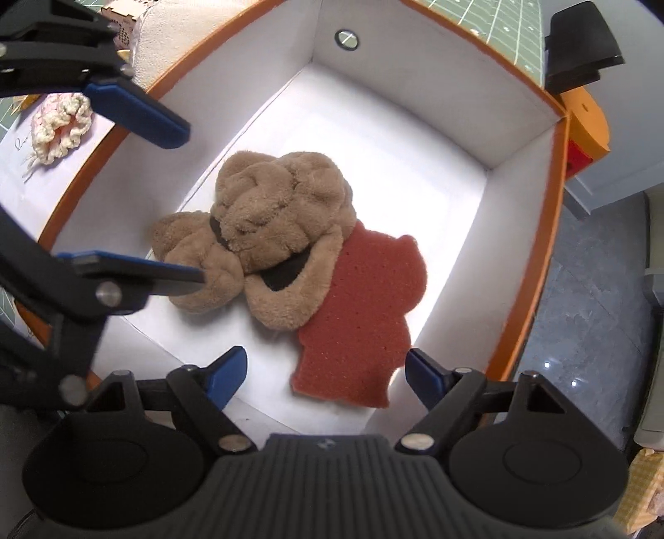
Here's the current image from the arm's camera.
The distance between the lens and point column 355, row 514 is 1.5 inches.
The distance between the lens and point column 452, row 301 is 8.5 inches.
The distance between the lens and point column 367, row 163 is 9.9 inches.
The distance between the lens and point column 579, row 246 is 46.8 inches.
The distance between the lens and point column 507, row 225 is 7.3 inches.
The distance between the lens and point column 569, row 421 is 2.1 inches.
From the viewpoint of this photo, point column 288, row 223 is 6.7 inches away.
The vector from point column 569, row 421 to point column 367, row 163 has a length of 9.4 inches.
